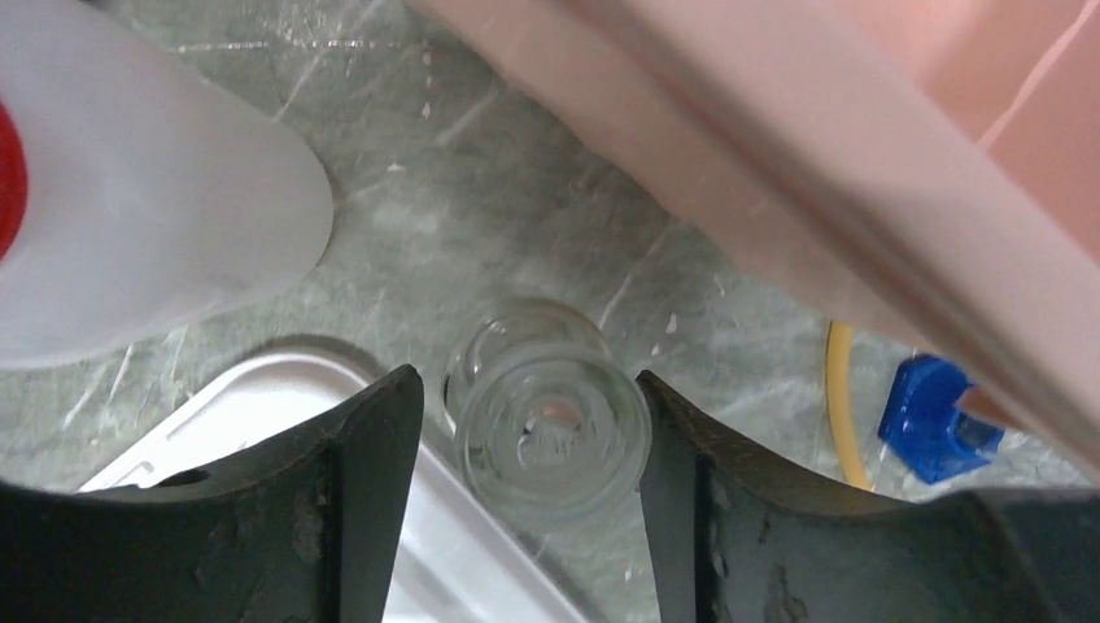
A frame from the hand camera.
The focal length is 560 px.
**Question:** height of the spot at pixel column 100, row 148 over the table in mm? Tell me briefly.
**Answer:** Its height is 106 mm.

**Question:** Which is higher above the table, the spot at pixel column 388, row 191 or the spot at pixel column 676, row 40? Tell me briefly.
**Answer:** It's the spot at pixel column 676, row 40.

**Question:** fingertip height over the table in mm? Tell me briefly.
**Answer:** I'd estimate 46 mm.

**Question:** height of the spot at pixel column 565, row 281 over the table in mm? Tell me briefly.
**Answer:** Its height is 0 mm.

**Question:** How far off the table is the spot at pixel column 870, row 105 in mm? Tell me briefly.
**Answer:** Its height is 146 mm.

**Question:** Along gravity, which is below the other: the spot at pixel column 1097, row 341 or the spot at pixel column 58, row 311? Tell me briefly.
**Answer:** The spot at pixel column 58, row 311 is lower.

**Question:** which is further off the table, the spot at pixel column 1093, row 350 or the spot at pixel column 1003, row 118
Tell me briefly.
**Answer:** It's the spot at pixel column 1093, row 350.

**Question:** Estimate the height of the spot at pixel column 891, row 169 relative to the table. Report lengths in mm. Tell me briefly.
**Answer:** Its height is 146 mm.

